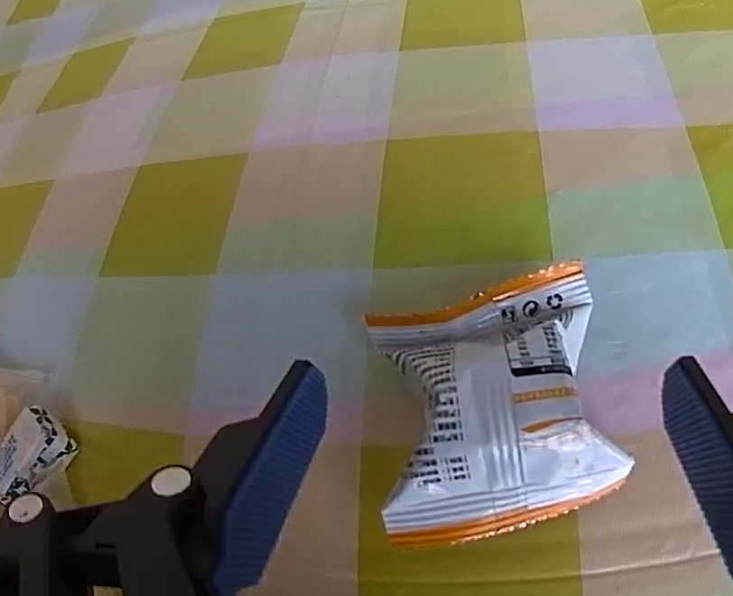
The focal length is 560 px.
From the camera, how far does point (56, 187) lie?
24.1 centimetres

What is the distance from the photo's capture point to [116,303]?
196 millimetres

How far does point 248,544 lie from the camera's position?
8.2cm

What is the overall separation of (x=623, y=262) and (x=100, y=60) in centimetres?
30.7

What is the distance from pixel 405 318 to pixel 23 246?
195mm

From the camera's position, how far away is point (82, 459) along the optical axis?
169 millimetres

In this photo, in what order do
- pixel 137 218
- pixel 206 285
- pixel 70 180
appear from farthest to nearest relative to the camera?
pixel 70 180, pixel 137 218, pixel 206 285

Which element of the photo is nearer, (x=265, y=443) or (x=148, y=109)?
(x=265, y=443)

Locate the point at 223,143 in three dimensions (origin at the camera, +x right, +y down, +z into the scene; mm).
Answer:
(-62, -62, 223)

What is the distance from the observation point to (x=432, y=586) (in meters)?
0.128

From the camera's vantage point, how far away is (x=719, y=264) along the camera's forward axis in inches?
5.78

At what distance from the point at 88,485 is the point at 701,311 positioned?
20.3 cm

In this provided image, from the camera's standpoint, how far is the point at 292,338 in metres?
0.172

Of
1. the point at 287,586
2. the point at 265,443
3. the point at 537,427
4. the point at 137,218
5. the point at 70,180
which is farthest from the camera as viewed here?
the point at 70,180

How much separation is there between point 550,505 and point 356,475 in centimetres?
5.2

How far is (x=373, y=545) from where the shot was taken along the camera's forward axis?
0.137 meters

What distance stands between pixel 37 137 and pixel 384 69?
20.4 centimetres

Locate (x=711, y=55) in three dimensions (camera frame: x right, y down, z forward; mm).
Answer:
(141, -100, 182)

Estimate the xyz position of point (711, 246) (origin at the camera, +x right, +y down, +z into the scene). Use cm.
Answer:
(10.8, -1.4, 15.0)

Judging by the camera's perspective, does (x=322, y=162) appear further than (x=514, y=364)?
Yes

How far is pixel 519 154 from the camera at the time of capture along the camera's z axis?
7.28 inches

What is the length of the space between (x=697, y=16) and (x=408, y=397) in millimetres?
205

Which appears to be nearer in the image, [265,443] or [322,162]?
[265,443]
